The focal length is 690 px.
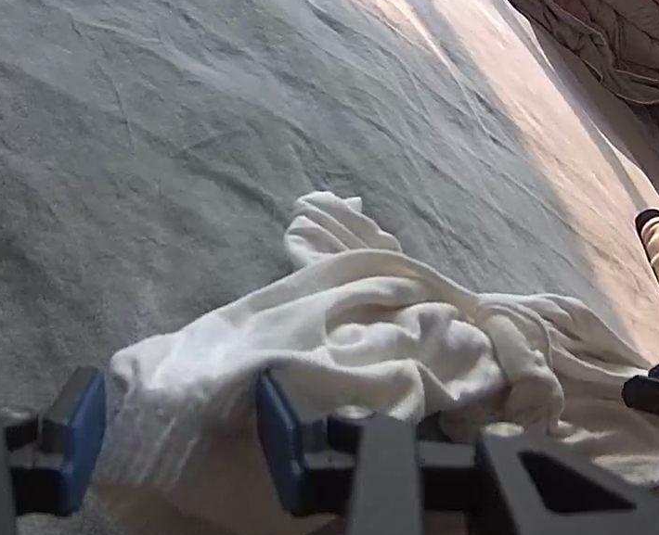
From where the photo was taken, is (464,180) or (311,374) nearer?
(311,374)

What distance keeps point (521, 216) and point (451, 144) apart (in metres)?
0.073

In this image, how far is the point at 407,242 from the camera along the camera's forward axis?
1.147ft

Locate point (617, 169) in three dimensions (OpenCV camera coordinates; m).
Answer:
(0.368, -0.115, 0.816)

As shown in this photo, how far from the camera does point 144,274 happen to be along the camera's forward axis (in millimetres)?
217

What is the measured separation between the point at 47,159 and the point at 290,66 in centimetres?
19.6

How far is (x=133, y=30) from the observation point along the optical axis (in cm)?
29.7

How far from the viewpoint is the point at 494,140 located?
0.553m

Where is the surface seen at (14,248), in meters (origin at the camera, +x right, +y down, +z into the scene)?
(-0.091, -0.005, 0.188)

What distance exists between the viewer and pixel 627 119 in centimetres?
110.4

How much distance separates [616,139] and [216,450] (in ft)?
3.013

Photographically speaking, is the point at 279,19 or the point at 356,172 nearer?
the point at 356,172

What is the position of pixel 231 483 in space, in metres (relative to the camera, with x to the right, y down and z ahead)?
(-0.022, 0.051, 0.158)

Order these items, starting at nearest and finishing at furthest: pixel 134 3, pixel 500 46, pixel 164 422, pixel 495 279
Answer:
pixel 164 422, pixel 134 3, pixel 495 279, pixel 500 46

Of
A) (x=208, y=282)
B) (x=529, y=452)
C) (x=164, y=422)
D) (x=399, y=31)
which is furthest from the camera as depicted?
(x=399, y=31)

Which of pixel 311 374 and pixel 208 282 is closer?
pixel 311 374

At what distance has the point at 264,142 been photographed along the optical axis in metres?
0.313

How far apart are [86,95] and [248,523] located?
0.170 m

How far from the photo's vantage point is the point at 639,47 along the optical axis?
3.746ft

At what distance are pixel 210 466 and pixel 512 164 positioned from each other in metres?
0.447

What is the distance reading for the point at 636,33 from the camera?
3.696ft

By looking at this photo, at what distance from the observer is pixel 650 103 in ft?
3.834

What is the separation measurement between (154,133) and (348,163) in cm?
12.3
